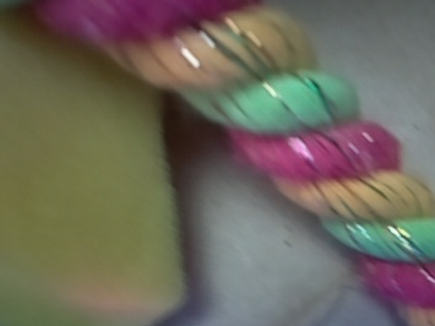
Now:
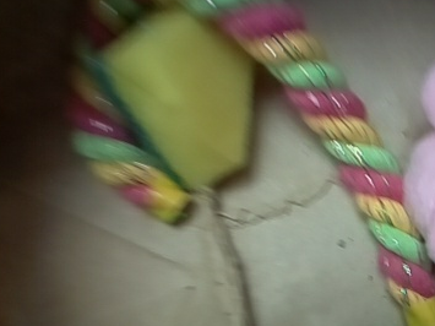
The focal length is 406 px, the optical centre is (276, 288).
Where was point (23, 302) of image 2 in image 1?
out of view
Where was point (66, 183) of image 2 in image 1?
out of view
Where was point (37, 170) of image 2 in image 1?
out of view
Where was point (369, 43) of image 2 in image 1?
out of view
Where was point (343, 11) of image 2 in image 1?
out of view
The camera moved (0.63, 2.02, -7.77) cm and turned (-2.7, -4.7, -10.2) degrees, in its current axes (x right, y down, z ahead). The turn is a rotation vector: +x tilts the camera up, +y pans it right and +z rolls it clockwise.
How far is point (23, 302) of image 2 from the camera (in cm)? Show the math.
Match in image 1: out of view, so can't triangulate
Depth: about 15.6 cm
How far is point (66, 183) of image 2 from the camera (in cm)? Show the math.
Match in image 1: out of view, so can't triangulate
Depth: about 15.5 cm
